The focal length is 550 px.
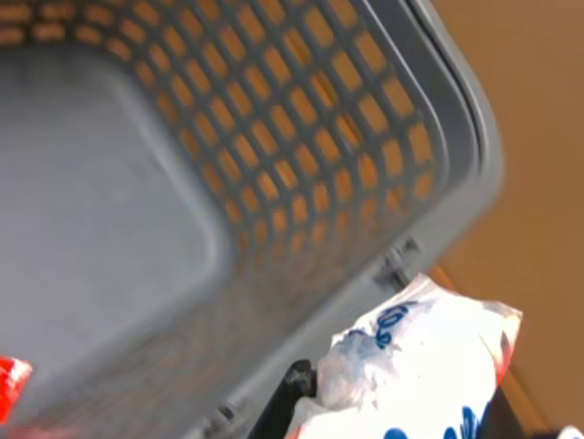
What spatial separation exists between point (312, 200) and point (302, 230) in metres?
0.025

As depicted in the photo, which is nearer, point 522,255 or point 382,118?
point 382,118

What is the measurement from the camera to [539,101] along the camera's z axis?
536mm

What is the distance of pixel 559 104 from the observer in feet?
1.718

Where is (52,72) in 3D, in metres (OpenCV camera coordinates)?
(-0.176, -0.110, 0.437)

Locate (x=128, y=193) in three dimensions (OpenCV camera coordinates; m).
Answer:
(-0.120, -0.020, 0.436)

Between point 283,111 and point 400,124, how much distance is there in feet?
0.328

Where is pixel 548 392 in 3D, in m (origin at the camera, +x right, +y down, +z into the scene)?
(0.338, 0.231, 0.681)

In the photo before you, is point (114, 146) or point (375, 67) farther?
point (114, 146)

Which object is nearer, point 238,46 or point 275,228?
point 238,46

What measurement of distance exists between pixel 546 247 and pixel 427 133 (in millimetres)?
349

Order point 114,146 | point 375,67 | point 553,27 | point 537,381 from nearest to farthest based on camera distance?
point 375,67
point 114,146
point 553,27
point 537,381

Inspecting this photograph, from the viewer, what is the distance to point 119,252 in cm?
41.5

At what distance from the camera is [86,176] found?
422mm

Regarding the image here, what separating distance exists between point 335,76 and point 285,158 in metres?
0.083

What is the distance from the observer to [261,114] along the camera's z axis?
42.7cm

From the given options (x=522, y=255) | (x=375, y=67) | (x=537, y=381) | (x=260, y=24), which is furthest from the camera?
(x=537, y=381)

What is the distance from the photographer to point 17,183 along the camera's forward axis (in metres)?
0.394

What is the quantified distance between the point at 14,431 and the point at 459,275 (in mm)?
516

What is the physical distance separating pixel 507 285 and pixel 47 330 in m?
0.507

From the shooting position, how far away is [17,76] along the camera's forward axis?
1.378 feet

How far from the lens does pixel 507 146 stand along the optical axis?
57.9 centimetres

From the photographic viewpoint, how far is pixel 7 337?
14.07 inches
